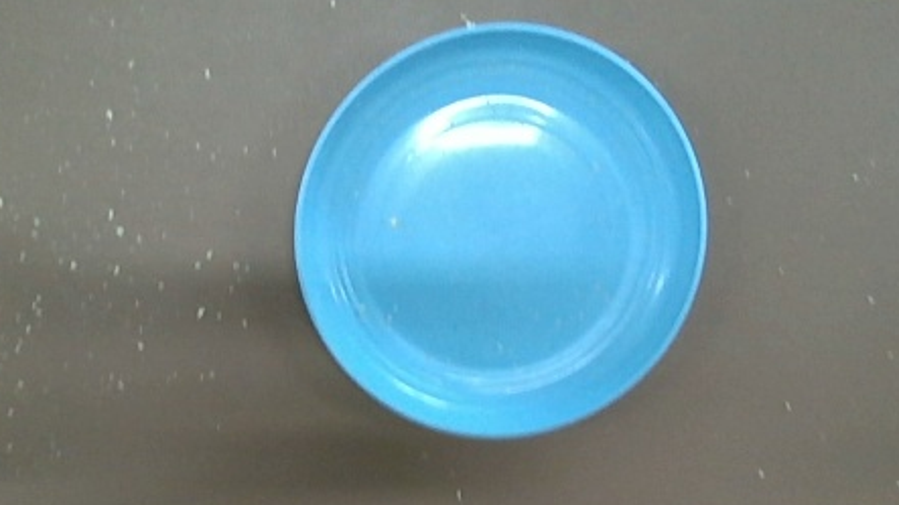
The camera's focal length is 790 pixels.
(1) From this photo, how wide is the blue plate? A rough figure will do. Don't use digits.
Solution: Twenty centimetres
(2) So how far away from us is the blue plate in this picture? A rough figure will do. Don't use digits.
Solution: Thirty-nine centimetres
